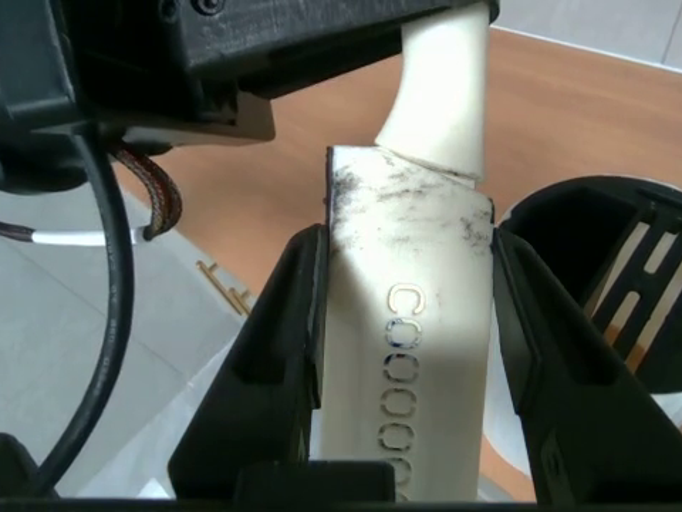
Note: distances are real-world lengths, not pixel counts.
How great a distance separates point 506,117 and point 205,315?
37.72 inches

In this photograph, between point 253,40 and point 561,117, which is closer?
point 253,40

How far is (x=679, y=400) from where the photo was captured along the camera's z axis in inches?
8.63

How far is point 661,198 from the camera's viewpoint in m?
0.275

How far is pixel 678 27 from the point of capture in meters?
0.579

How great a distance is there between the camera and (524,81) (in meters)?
0.699

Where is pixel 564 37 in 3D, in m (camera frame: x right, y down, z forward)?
(0.360, -0.352, 0.715)

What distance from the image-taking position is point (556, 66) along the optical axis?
28.02 inches

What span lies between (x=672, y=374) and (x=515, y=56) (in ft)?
2.162

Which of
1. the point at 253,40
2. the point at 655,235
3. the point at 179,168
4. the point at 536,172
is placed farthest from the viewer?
the point at 179,168

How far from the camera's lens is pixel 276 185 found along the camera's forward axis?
0.703 metres

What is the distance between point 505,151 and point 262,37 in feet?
1.797

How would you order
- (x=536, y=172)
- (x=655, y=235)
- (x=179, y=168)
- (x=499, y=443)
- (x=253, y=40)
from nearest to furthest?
1. (x=253, y=40)
2. (x=655, y=235)
3. (x=499, y=443)
4. (x=536, y=172)
5. (x=179, y=168)

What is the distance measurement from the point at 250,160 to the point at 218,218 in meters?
0.125

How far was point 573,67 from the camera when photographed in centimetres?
70.5

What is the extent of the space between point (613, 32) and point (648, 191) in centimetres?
50.5

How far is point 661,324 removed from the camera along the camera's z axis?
24.3 centimetres

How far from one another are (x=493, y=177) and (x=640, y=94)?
287 mm

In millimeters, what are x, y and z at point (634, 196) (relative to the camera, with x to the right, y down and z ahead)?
(188, -38, 282)

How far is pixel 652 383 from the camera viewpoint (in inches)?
8.92

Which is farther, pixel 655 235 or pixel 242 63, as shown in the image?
pixel 655 235

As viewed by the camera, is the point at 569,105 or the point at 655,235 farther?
the point at 569,105

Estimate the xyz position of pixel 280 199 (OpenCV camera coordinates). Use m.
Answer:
(-0.086, -0.082, 0.680)
